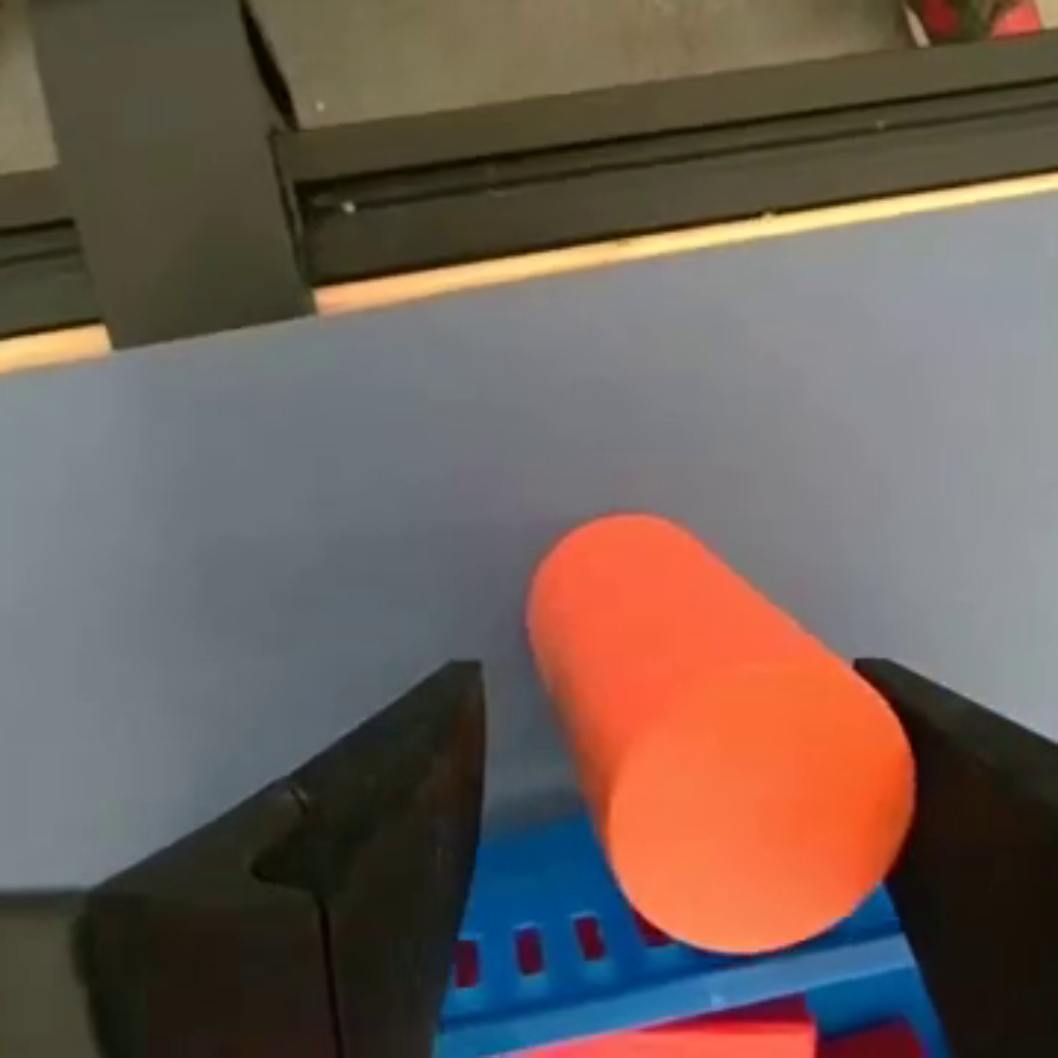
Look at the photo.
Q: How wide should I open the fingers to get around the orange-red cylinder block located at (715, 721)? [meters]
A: I'd say 0.026 m.
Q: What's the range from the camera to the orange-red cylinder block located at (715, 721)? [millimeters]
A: About 80 mm from the camera.
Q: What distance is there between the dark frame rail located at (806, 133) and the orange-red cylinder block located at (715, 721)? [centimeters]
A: roughly 9.5 cm
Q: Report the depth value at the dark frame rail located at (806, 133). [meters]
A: Somewhere near 0.137 m.
